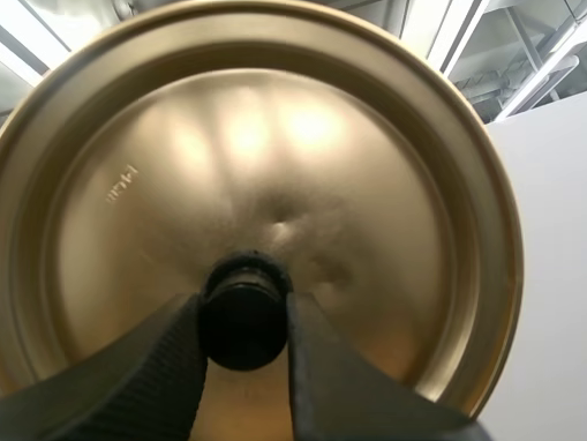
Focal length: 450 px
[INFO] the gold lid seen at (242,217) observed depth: 157 mm
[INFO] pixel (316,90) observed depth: 158 mm
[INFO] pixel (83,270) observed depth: 160 mm
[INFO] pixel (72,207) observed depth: 158 mm
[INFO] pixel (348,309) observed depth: 161 mm
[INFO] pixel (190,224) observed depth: 157 mm
